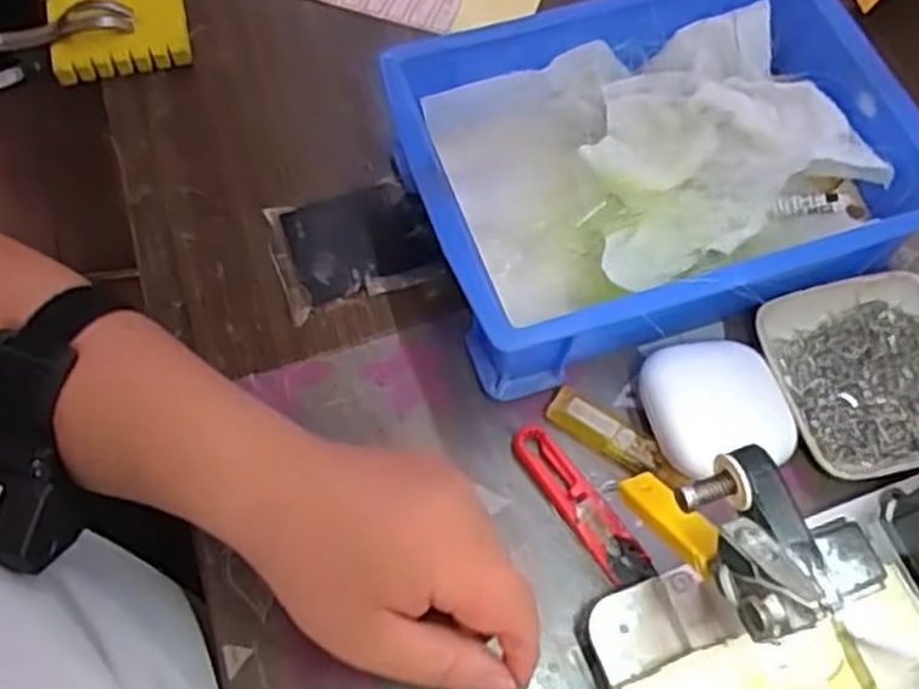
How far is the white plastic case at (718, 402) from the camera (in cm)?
41.2
